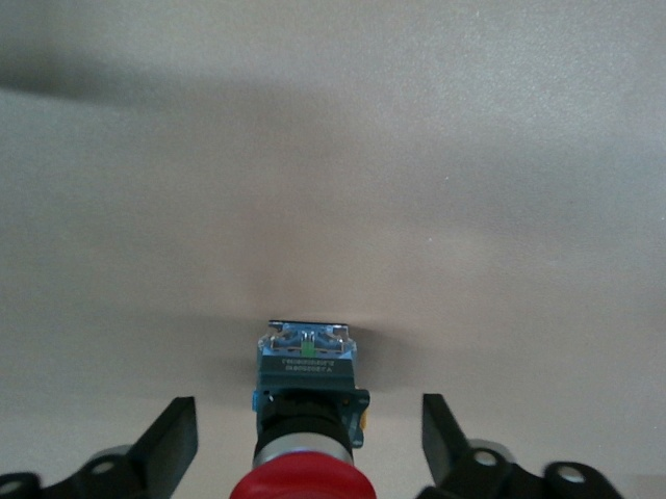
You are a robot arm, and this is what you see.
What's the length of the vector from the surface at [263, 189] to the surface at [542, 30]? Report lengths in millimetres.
approx 109 mm
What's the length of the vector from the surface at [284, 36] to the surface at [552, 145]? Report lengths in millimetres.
approx 102 mm
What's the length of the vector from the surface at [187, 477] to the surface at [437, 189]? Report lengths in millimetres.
approx 184 mm
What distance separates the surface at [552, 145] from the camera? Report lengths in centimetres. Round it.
The camera is 15 cm from the surface at [552, 145].
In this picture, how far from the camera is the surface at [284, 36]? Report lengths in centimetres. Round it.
Approximately 13 cm.
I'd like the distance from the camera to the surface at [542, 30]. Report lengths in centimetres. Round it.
Depth: 13 cm.
